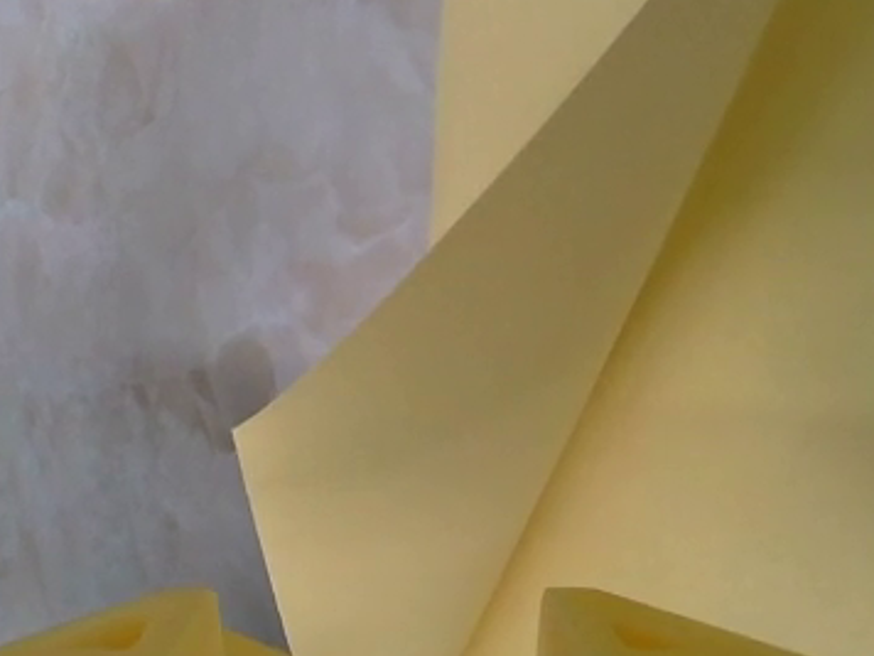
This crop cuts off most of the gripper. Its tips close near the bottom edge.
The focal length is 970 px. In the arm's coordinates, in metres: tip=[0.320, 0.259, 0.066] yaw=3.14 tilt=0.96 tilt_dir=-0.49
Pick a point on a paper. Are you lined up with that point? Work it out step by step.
Paper: at (781, 465)
Spot straight below the gripper: (719, 514)
Gap right in the image: about 0.009 m
Gap up in the image: about 0.009 m
Image right, in the arm's axes = (cos(yaw), sin(yaw)) = (cos(3.14), sin(3.14)) = (-1.000, 0.002)
Image up, in the arm's axes = (-sin(yaw), cos(yaw)) = (-0.002, -1.000)
Move = gap right * image right + gap up * image up = 0.009 * (-1.000, 0.002) + 0.009 * (-0.002, -1.000) = (-0.009, -0.009) m
Goal = tip + move = (0.320, 0.259) + (-0.009, -0.009) = (0.311, 0.250) m
Distance to move = sqrt((-0.009)^2 + (-0.009)^2) = 0.013 m
Lined up (within 0.02 m)? 0.013 < 0.02, so yes
